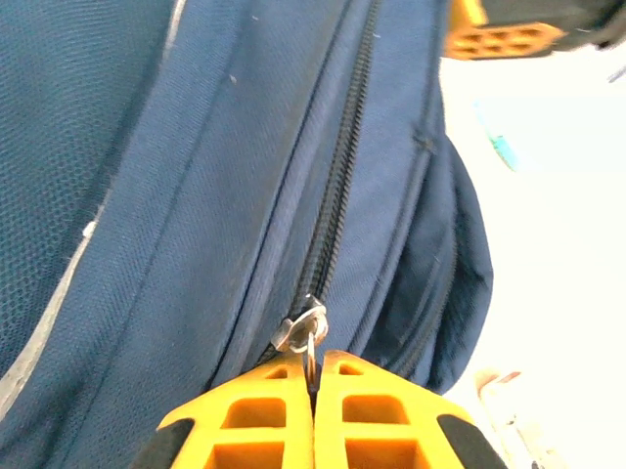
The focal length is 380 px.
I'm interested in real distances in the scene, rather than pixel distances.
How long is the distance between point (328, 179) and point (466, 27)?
11.8 centimetres

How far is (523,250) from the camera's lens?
0.31 m

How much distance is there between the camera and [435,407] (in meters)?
0.07

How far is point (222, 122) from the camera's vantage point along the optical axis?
9.2 centimetres

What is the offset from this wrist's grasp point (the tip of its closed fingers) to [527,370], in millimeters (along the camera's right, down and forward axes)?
(152, 63, 171)

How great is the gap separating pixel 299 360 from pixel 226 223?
0.115 ft

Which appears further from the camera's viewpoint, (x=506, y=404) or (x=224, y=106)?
(x=506, y=404)

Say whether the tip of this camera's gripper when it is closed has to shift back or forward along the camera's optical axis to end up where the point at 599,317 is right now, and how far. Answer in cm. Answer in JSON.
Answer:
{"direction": "forward", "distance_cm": 21.2}

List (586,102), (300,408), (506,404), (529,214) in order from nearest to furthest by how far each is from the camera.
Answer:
(300,408) → (506,404) → (529,214) → (586,102)

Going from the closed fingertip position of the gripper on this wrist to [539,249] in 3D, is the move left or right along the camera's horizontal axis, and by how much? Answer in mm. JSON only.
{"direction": "right", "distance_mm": 192}

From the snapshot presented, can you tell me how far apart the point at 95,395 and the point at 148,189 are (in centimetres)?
4.8

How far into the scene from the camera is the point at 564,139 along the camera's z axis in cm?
39.6

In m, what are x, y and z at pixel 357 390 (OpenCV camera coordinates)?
(0.009, 0.030, 0.072)

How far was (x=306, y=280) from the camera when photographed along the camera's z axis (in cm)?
8.4

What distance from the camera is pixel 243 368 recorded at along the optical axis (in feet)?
0.26

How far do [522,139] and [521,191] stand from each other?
0.07 m

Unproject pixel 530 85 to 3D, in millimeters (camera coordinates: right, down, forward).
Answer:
(245, -162, 417)

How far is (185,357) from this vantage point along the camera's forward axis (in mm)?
84

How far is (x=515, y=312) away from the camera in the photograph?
0.926 ft

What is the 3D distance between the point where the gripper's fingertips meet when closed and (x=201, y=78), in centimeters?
7.7

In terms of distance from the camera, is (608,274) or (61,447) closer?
(61,447)

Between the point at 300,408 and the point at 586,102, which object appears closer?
the point at 300,408

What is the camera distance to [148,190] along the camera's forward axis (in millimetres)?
89

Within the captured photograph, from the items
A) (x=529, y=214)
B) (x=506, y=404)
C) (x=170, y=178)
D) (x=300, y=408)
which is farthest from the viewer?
(x=529, y=214)

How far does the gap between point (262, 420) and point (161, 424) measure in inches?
0.75

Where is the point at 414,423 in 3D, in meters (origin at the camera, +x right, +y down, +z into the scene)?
(0.017, 0.031, 0.061)

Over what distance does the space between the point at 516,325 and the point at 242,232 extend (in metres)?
0.27
